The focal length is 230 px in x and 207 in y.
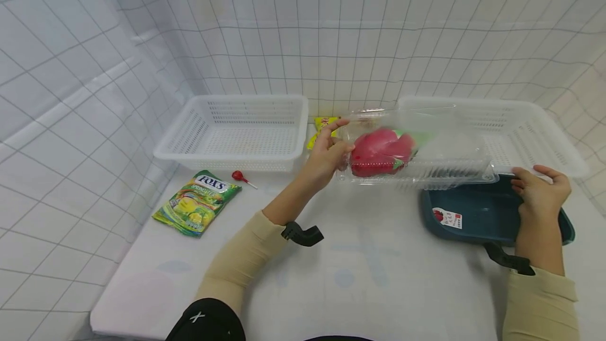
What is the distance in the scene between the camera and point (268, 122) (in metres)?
0.709

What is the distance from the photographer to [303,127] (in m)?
0.555

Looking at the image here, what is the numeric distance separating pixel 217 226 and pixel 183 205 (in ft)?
0.305

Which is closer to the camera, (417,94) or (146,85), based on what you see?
(146,85)

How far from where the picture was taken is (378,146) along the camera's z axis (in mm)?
362

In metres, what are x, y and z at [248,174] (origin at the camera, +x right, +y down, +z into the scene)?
(-0.166, 0.009, 0.590)

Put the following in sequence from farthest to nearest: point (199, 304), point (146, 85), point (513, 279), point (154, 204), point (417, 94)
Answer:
point (417, 94) > point (154, 204) > point (146, 85) > point (513, 279) > point (199, 304)

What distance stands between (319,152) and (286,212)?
11.9cm

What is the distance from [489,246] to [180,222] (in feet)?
1.935

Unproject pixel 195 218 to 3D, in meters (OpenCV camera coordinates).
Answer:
(-0.251, 0.114, 0.487)

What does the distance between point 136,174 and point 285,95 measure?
41.3 cm

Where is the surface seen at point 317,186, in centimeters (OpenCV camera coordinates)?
(0.7, 2.7, 36.0)

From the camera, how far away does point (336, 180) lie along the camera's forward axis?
22.30 inches

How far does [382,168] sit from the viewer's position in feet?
1.180

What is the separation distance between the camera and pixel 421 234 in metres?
0.468

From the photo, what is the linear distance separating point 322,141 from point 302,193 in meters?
0.102

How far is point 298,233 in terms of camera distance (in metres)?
0.360

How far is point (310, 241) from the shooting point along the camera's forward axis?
14.17 inches

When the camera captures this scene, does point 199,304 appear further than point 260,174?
No

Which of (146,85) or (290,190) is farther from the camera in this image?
(146,85)

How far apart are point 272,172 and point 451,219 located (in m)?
0.434

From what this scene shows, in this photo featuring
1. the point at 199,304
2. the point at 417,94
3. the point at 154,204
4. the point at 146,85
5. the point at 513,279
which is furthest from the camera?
the point at 417,94

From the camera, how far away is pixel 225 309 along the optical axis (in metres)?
0.282
